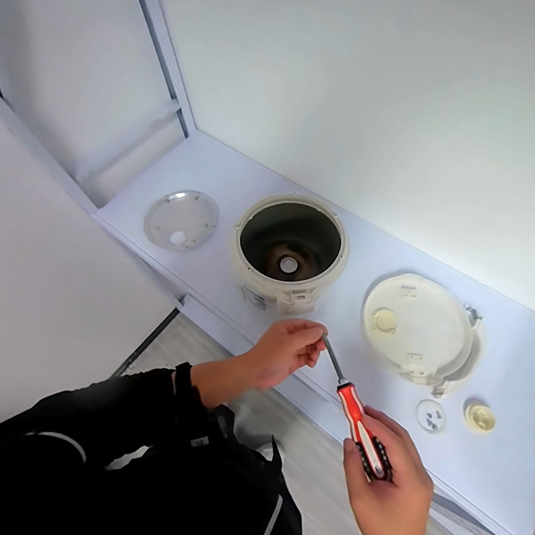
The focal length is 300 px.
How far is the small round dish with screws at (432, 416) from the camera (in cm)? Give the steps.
Edges: (430, 399), (430, 433)
True span ≈ 6.3 cm
Span in the image = 433 - 399 = 34 px
Depth = focal length · true span / span in the image = 300 · 6.3 / 34 = 55.6 cm
